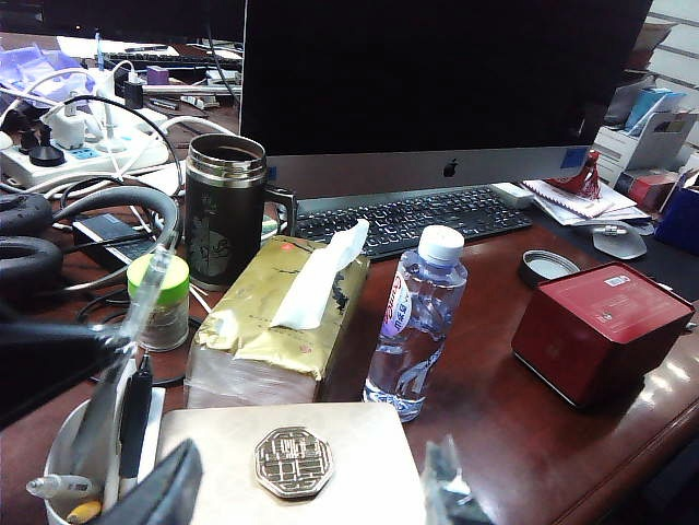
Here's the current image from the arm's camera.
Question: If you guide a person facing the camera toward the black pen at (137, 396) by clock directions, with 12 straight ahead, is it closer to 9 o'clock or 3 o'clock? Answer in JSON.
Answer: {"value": "3 o'clock"}

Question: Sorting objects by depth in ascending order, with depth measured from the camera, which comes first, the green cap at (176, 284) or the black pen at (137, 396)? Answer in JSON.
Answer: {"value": "the black pen"}

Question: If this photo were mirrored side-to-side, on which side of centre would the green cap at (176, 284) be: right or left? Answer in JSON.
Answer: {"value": "right"}

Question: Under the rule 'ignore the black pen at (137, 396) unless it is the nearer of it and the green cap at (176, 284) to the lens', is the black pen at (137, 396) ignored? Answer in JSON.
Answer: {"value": "no"}

